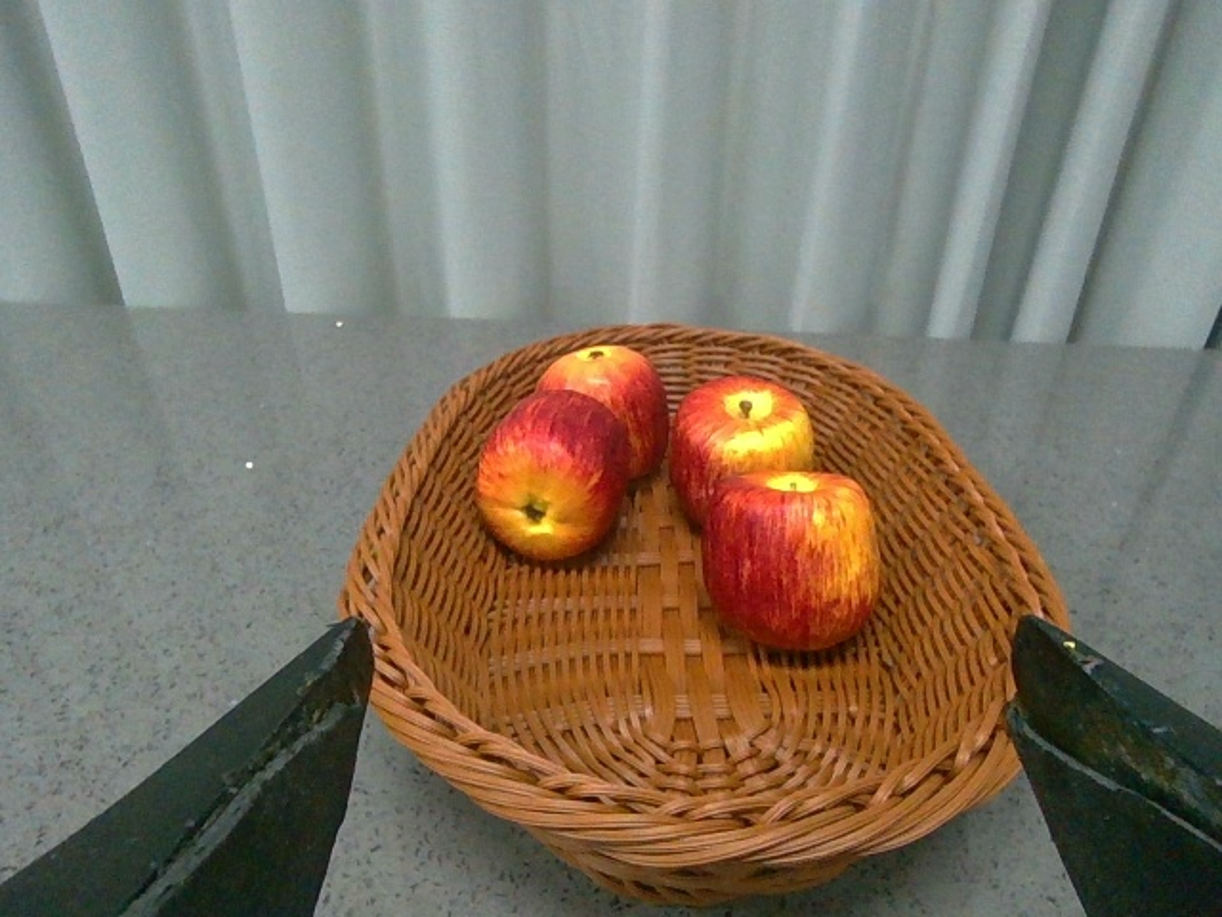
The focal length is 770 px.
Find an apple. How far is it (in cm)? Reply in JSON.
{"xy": [791, 564], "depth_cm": 26.3}
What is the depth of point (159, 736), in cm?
26.9
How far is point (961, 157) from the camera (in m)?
0.601
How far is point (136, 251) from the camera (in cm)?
66.9
